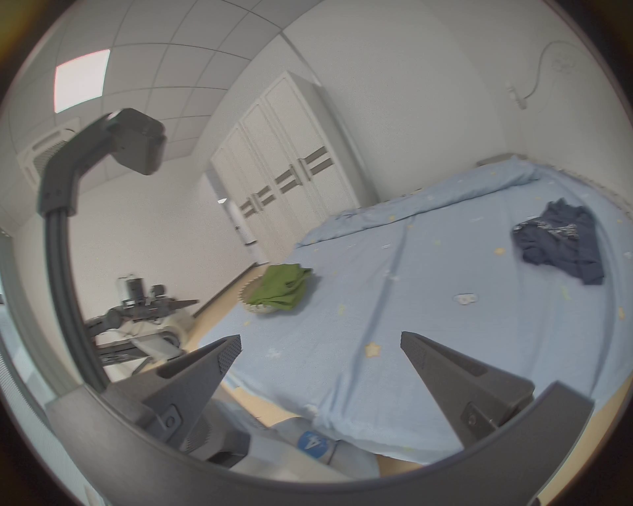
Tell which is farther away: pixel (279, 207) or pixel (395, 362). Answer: The farther one is pixel (279, 207).
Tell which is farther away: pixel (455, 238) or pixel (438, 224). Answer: The farther one is pixel (438, 224).
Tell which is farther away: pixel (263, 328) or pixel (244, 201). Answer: The farther one is pixel (244, 201).
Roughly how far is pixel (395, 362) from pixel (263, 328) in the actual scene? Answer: Roughly 46.3cm in a straight line.
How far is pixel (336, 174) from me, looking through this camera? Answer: That's 144.1cm.
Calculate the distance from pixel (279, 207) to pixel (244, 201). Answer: Around 59.3cm, point to point.
